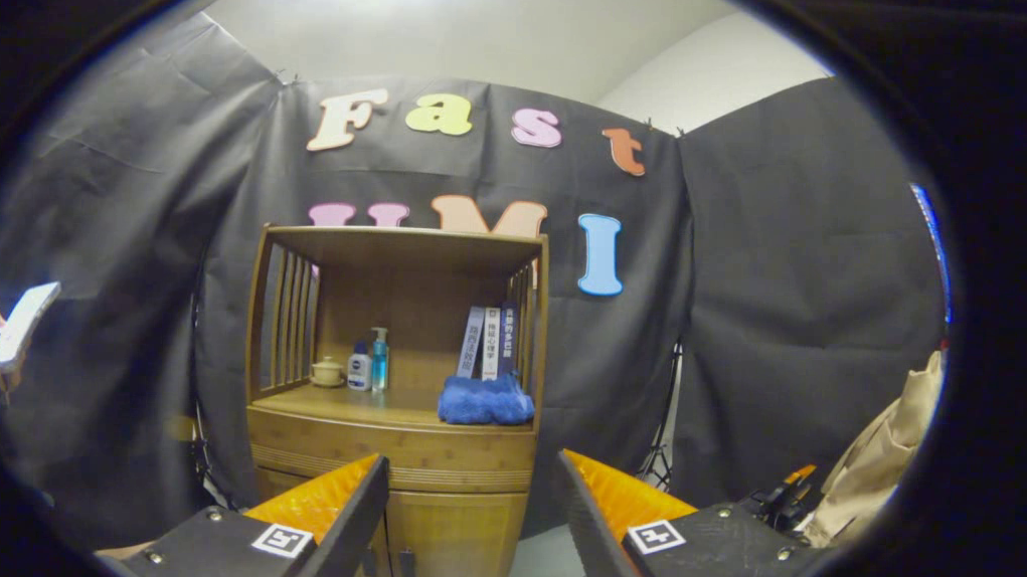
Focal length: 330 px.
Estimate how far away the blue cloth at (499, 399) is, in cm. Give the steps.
Physical span ≈ 16.4 cm
Opposite edges: (440, 399), (531, 399)
Span in the image = 531 − 440 = 91 px
Distance from the camera = focal length × physical span ÷ span in the image = 330 × 16.4 ÷ 91 = 59.5 cm
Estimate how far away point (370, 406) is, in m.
0.652
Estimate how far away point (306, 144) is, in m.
0.850
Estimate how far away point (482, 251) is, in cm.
68.4
